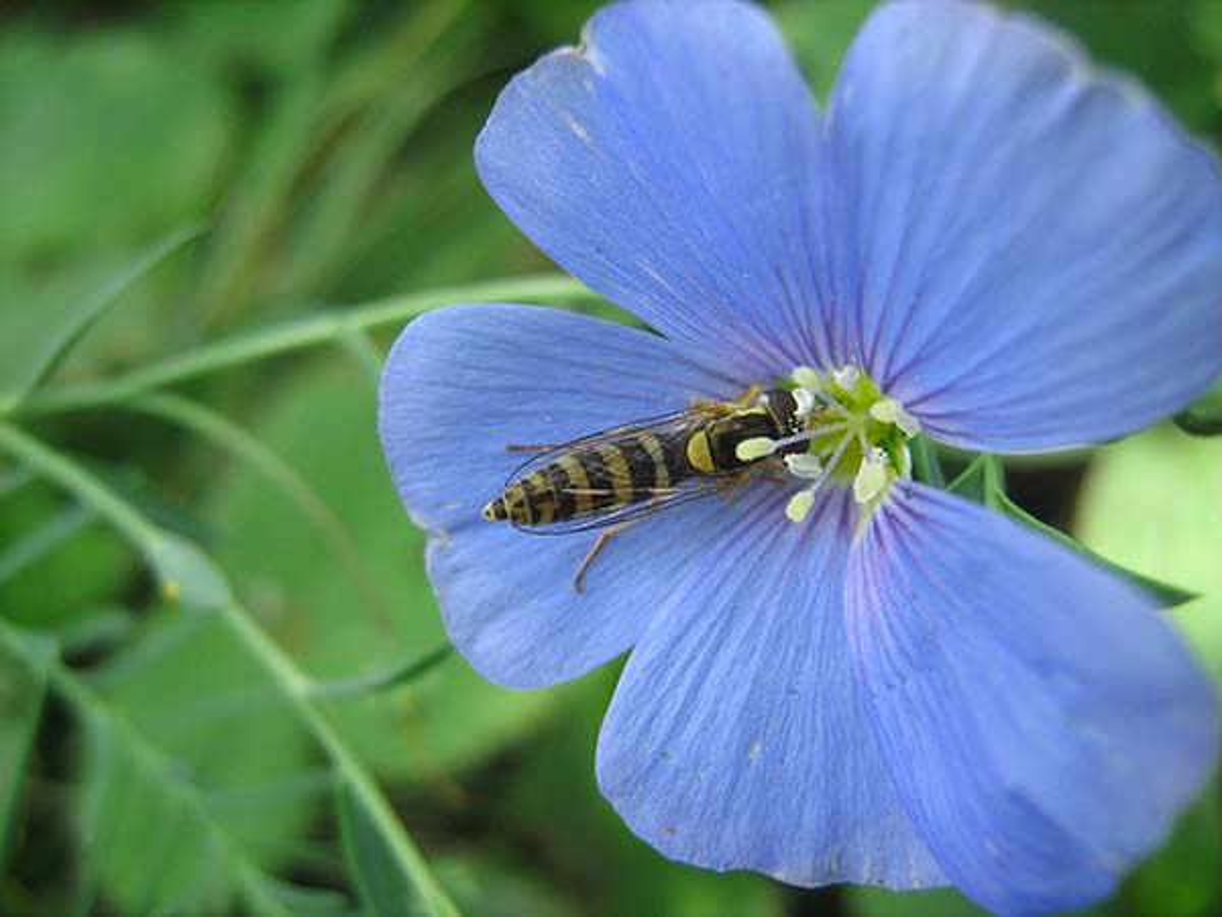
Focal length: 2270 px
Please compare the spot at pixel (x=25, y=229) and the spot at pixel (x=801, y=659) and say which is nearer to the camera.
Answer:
spot at pixel (x=801, y=659)
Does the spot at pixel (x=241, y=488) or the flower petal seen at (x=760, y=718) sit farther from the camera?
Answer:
spot at pixel (x=241, y=488)
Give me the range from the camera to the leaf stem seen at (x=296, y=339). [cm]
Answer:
8.5
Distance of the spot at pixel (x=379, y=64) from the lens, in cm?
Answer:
12.5
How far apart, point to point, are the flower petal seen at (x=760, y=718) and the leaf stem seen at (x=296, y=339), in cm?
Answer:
2.6
